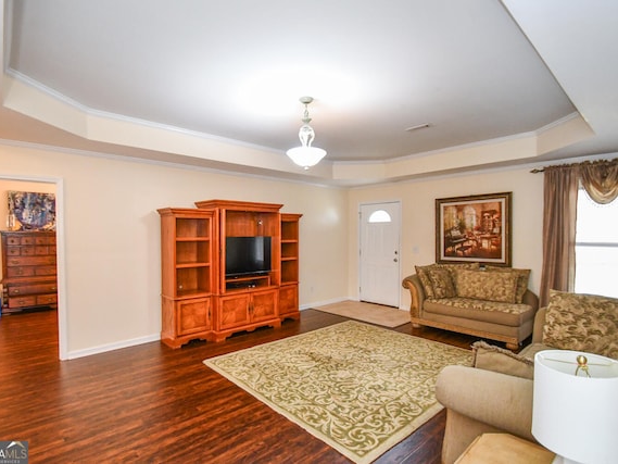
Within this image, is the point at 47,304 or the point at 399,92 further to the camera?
the point at 47,304

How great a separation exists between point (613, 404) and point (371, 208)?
19.8ft

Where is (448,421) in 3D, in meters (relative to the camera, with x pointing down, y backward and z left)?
(1.13, -2.05, -0.83)

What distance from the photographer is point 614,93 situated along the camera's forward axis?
99.4 inches

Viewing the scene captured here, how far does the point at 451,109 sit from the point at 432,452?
10.4 feet

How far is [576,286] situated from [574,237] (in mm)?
669

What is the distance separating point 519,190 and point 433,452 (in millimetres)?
4199

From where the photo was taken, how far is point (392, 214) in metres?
6.68

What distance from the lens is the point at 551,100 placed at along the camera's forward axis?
3.37 metres

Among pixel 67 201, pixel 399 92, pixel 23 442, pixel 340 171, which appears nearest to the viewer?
pixel 23 442

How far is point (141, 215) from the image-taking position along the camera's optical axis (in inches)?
180

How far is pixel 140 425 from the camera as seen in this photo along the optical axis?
8.60 ft

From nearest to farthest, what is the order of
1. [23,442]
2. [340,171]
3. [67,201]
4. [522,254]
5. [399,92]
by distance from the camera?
[23,442]
[399,92]
[67,201]
[522,254]
[340,171]

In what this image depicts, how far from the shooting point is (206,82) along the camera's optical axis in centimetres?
295

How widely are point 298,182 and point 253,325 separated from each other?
9.15 feet

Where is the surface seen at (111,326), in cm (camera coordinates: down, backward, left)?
(120, -433, 252)

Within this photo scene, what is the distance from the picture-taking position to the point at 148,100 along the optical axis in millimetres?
3354

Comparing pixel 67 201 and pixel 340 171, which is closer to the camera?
pixel 67 201

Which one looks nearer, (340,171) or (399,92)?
(399,92)

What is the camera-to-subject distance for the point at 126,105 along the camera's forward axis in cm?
350

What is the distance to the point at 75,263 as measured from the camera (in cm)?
407

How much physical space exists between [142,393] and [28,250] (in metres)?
5.09

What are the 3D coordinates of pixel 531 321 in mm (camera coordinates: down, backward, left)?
(1187, -4576, -2967)
